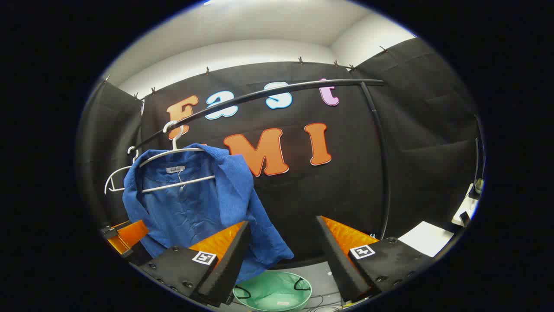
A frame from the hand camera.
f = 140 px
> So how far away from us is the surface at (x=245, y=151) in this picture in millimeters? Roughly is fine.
~861 mm
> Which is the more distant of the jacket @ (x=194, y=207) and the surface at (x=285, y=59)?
The surface at (x=285, y=59)
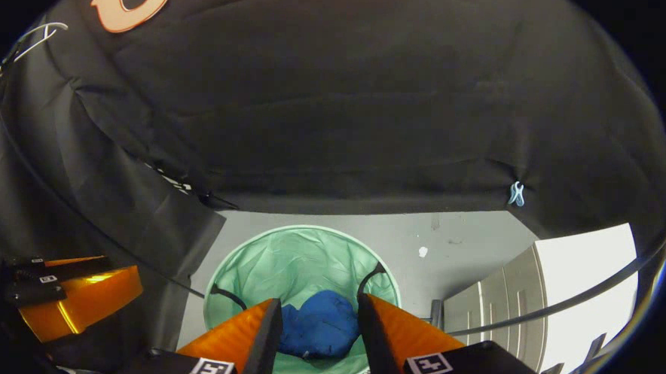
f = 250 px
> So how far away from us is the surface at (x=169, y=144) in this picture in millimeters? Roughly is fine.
~667 mm
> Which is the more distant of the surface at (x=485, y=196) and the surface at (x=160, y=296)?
The surface at (x=485, y=196)
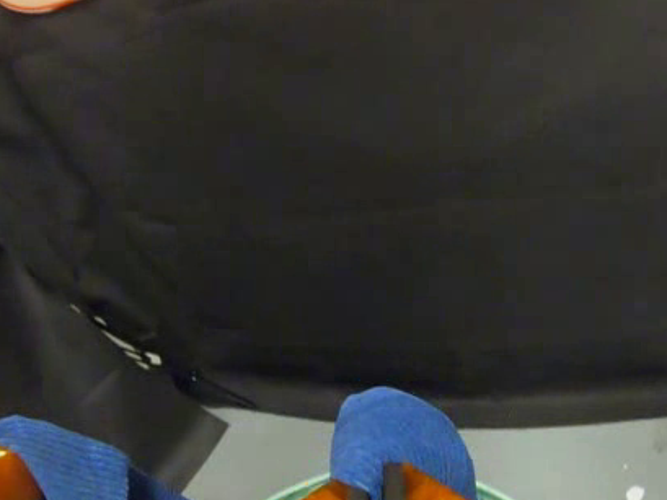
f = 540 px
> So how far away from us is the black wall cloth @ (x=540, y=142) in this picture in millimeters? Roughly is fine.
~632 mm
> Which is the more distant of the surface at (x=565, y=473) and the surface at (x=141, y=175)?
The surface at (x=565, y=473)
